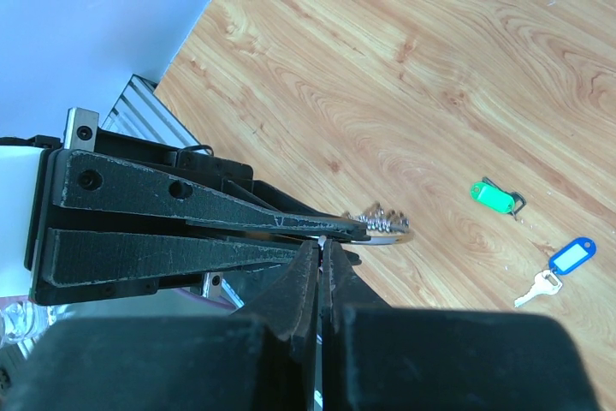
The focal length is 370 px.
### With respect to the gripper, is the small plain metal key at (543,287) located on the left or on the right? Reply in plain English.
Aligning the TCP with the small plain metal key at (543,287) requires a shift to the right.

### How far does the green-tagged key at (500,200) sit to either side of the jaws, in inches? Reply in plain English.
The horizontal offset in the image from the tool tip to the green-tagged key at (500,200) is 8.1 in right.

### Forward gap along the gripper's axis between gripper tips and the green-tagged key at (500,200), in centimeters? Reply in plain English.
The along-axis distance from the fingertips to the green-tagged key at (500,200) works out to 18.1 cm.

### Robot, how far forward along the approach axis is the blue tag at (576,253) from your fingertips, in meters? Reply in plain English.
Projected onto the approach axis, the distance from the fingertips to the blue tag at (576,253) comes to 0.122 m.

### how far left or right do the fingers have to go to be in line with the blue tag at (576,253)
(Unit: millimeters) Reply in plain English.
Taken left-right from the claw, the blue tag at (576,253) is located 272 mm right.

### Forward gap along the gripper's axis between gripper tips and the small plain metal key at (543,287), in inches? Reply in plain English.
The approach-axis offset between the TCP and the small plain metal key at (543,287) is 3.9 in.

